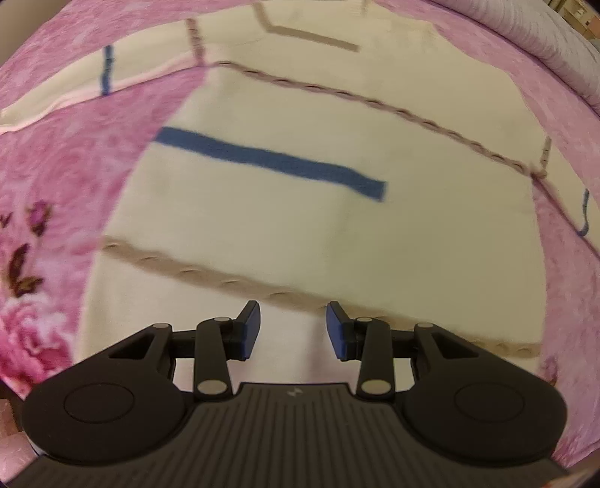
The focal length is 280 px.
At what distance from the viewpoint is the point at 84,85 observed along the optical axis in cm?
27.2

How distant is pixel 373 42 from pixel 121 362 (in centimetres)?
46.1

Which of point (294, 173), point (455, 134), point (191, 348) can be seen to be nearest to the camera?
point (191, 348)

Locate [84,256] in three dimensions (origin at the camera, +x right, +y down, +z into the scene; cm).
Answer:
(-19.2, 1.5, 20.2)

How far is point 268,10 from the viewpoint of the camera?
1.155 feet

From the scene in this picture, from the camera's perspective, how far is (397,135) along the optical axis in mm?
271

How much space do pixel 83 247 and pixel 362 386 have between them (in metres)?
0.257

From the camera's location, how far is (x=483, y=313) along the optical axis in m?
0.217

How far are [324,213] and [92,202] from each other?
223 mm

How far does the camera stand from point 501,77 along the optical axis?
379mm

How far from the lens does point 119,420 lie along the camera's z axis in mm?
44

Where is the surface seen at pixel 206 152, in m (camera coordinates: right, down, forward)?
(-0.082, -0.080, 0.239)

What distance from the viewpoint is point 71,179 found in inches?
8.82

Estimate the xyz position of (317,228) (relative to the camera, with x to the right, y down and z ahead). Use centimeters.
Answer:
(1.7, -0.9, 22.4)

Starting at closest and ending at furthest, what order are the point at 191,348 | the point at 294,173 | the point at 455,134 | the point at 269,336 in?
the point at 191,348
the point at 269,336
the point at 294,173
the point at 455,134

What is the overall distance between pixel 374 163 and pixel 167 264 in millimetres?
204

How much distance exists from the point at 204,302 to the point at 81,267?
0.417 ft

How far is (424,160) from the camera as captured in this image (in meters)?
0.263

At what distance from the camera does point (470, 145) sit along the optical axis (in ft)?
0.929

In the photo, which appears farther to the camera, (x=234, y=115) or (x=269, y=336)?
(x=234, y=115)

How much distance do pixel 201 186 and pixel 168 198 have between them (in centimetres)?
3.0

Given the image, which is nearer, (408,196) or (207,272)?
(207,272)

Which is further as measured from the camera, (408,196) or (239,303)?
(408,196)
